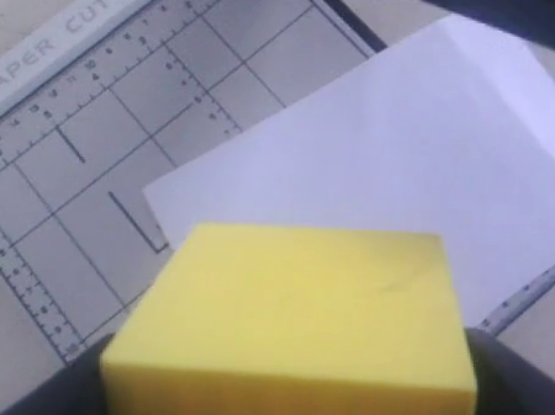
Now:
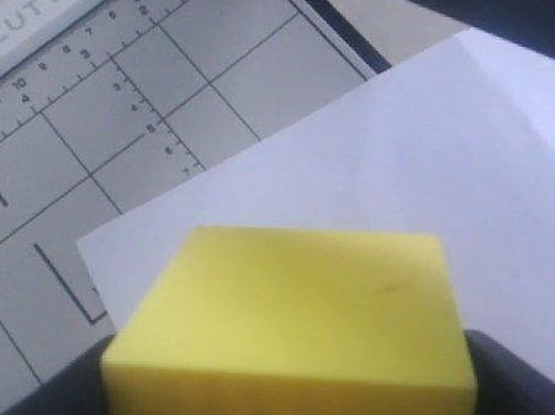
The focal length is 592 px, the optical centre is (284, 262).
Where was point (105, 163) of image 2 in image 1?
[162, 127]
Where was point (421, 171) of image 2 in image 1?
[413, 129]
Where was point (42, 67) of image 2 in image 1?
[108, 51]
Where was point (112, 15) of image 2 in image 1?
[163, 8]
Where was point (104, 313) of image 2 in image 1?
[166, 245]
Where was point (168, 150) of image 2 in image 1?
[212, 116]
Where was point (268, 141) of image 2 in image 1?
[290, 108]
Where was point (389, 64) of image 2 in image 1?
[385, 45]
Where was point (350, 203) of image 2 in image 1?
[358, 155]
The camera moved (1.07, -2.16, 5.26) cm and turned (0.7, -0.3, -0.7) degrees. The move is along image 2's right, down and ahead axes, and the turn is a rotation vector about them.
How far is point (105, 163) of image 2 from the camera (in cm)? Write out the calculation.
Same point in image 1: (162, 127)
Lens distortion: small
Without the rotation = (162, 127) rotated by (-0.7, 0.3, 0.7) degrees = (167, 133)
Shift in x = 167 − 105 = 62 px
Pixels from centre = 167 − 284 = -117 px
Depth = (focal length × move right − pixels from centre × move ahead) ÷ shift = (592 × 1.07 − (-117) × 5.26) ÷ 62 = (633.44 − (-615.42)) ÷ 62 = 1248.86 ÷ 62 = 20.1 cm
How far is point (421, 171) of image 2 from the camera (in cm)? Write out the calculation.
Same point in image 1: (413, 129)
Lens distortion: small
Without the rotation = (413, 129) rotated by (-0.7, 0.3, 0.7) degrees = (417, 138)
Shift in y = 138 − 171 = -33 px
Pixels from centre = 138 − 262 = -124 px
Depth = (focal length × move down − pixels from centre × move ahead) ÷ shift = (592 × (-2.16) − (-124) × 5.26) ÷ (-33) = (-1278.72 − (-652.24)) ÷ (-33) = -626.48 ÷ (-33) = 19.0 cm
